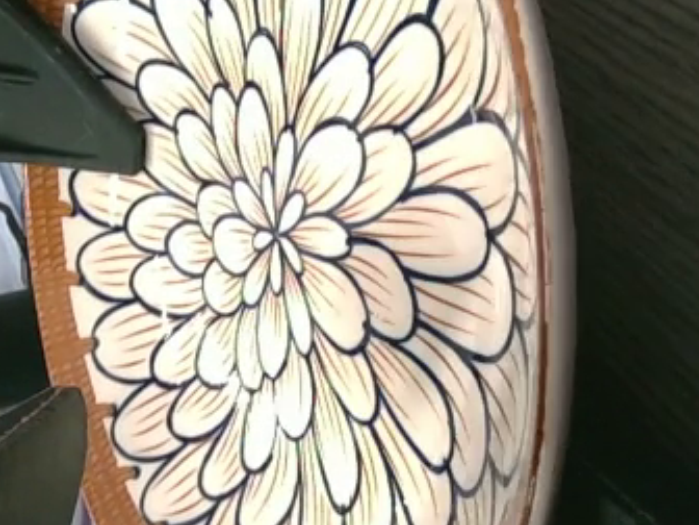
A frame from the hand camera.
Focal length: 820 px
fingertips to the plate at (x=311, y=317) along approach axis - 33 millimetres
